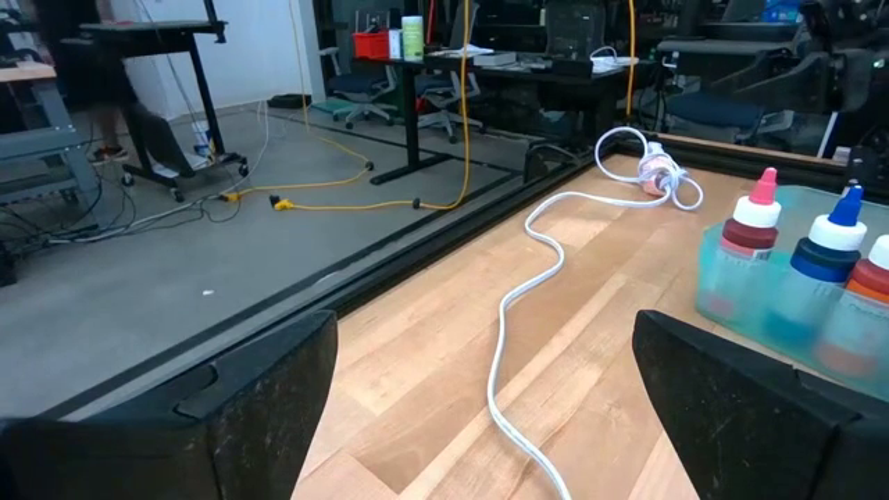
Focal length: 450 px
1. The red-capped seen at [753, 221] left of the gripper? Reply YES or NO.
NO
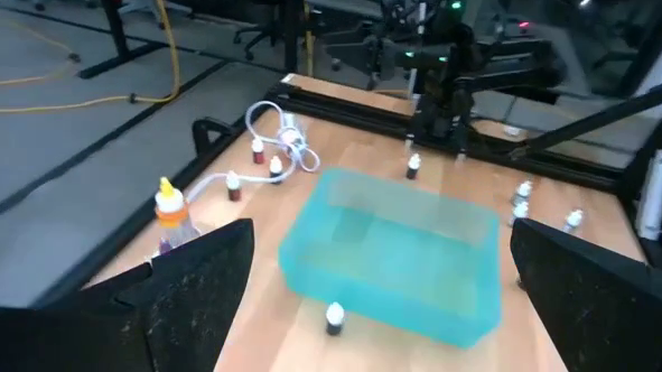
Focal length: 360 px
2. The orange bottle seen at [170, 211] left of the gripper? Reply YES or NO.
YES
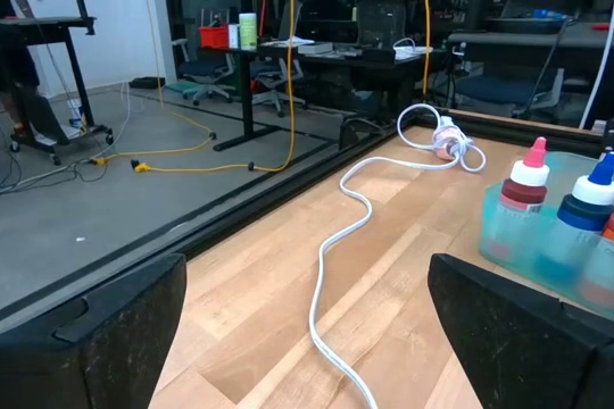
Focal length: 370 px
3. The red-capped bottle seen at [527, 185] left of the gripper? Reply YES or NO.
NO
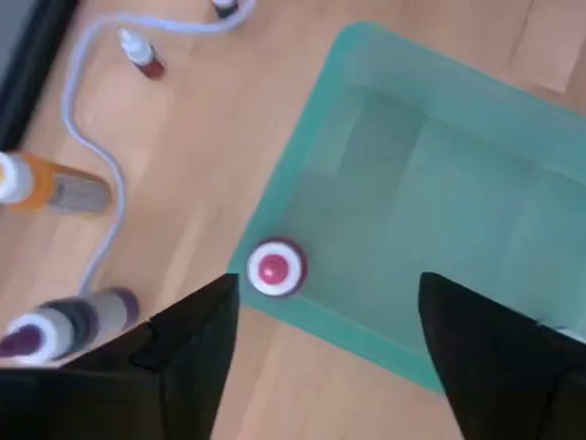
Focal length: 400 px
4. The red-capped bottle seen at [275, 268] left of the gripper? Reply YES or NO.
YES
